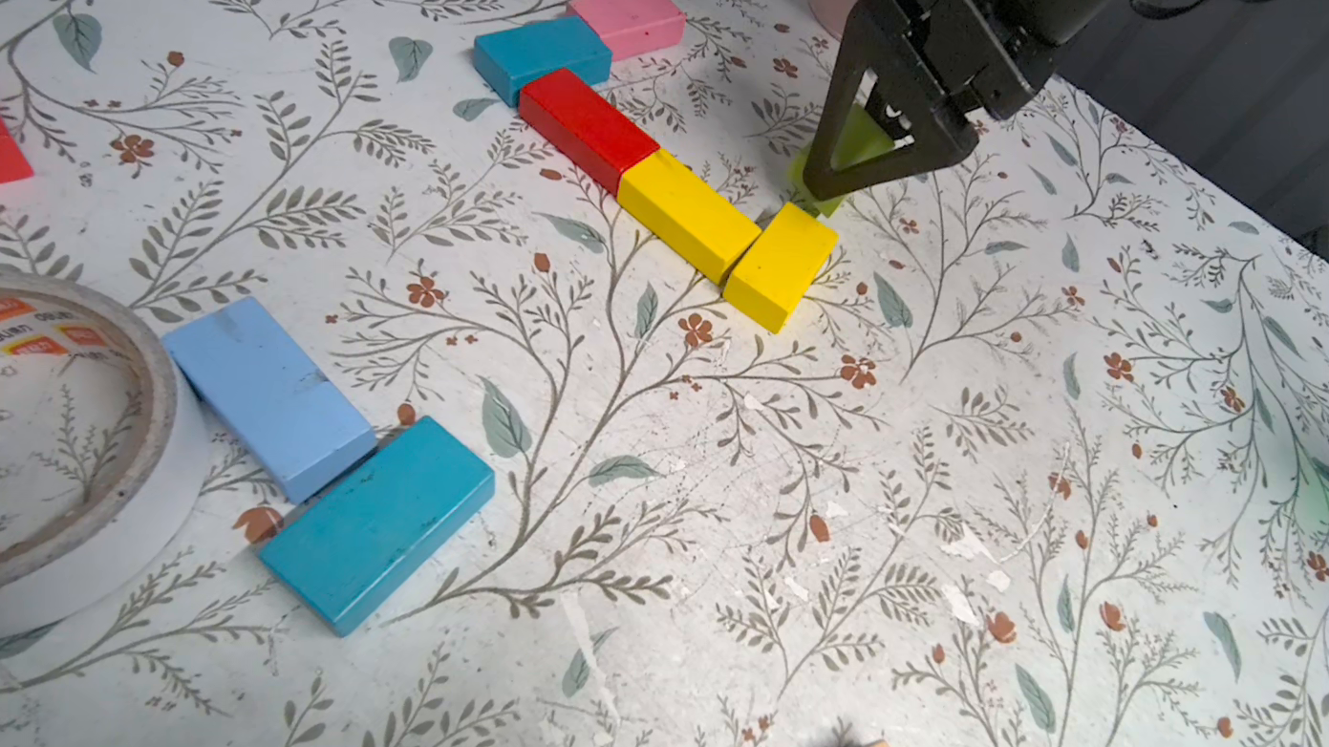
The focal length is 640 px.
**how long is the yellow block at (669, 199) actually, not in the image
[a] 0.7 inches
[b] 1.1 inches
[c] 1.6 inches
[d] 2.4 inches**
[d] 2.4 inches

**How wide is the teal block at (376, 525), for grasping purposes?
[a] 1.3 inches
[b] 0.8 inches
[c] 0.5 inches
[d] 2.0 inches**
[a] 1.3 inches

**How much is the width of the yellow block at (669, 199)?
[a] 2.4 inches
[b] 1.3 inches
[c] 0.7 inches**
[b] 1.3 inches

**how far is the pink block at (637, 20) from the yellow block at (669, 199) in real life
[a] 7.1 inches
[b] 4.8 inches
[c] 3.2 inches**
[b] 4.8 inches

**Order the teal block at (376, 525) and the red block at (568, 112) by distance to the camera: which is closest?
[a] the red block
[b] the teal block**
[b] the teal block

